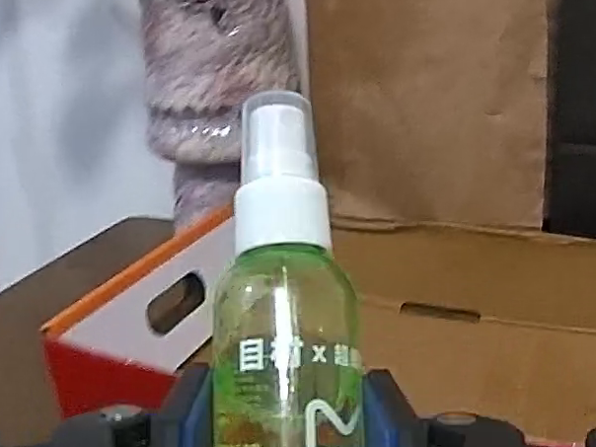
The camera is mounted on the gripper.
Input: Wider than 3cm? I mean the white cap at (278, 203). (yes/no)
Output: No.
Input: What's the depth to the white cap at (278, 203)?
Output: Approximately 15cm.
